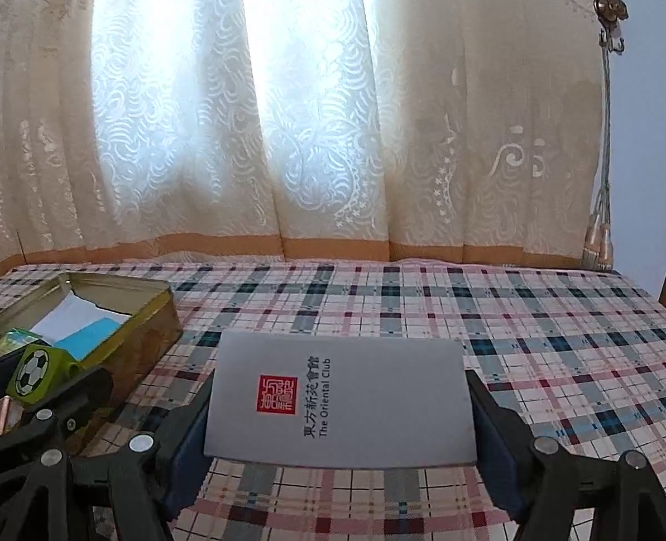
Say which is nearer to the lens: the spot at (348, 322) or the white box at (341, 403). The white box at (341, 403).
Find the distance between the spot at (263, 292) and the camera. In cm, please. 39.4 cm.
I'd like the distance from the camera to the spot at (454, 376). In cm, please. 9.4 cm.
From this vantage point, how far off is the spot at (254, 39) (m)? 0.356 m.
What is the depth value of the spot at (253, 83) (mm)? 383 mm.
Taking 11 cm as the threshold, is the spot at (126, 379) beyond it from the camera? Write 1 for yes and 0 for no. 1
